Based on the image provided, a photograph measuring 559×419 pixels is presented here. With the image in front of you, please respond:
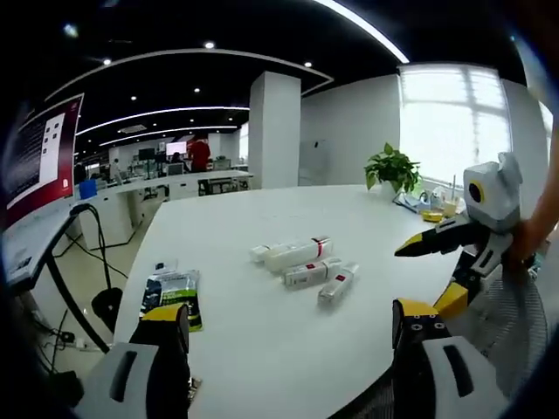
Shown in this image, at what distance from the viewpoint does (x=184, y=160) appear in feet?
12.53

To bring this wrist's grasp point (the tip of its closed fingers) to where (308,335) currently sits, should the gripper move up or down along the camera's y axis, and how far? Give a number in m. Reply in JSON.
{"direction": "down", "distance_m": 0.106}

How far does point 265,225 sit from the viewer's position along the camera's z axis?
608mm

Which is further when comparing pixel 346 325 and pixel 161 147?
pixel 161 147

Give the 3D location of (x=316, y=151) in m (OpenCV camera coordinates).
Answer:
(0.566, -1.365, 3.441)

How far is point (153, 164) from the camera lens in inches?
154.22

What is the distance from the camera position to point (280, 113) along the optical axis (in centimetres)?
263.0

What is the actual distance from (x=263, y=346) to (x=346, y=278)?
0.578 feet

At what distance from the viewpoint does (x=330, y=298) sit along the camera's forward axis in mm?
256

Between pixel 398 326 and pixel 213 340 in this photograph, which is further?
pixel 213 340

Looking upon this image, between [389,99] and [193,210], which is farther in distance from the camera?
[389,99]

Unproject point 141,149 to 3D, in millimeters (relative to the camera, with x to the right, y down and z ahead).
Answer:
(-4097, -1977, 3643)

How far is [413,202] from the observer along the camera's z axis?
846 millimetres

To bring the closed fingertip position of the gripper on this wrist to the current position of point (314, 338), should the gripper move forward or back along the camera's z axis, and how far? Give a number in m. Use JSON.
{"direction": "forward", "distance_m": 0.086}

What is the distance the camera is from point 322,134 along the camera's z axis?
330.8 cm

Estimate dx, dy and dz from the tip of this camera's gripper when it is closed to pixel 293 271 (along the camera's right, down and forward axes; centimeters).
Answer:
(1.3, 4.0, 19.8)

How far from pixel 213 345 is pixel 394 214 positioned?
2.805 feet

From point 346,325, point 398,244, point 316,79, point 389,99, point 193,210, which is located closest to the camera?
point 346,325

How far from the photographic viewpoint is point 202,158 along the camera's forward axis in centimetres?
377.4

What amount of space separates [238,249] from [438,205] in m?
1.15

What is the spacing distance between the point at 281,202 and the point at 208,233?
0.45 m

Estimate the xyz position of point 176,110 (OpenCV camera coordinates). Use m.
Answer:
(-2.936, -2.911, 3.576)

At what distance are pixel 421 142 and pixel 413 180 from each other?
1.49 meters

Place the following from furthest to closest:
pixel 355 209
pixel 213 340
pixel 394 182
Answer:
1. pixel 394 182
2. pixel 355 209
3. pixel 213 340

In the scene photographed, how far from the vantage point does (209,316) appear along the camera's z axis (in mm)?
237

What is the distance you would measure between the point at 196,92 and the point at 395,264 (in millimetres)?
4798

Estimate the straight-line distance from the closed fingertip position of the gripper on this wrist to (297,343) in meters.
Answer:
0.14
